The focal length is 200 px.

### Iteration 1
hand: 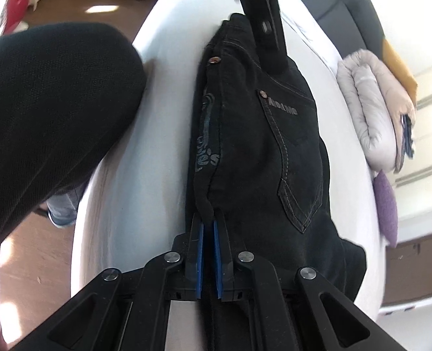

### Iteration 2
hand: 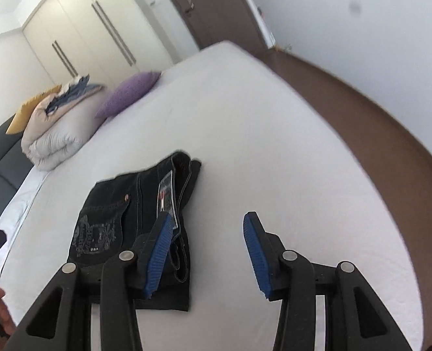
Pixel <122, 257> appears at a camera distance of 0.077 m.
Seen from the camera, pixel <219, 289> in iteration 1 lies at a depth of 0.071 m.
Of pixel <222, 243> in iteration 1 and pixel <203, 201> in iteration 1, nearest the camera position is pixel <222, 243> in iteration 1.
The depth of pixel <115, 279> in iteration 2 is 0.064 m.
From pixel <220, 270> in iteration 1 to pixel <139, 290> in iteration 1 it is 0.034 m.
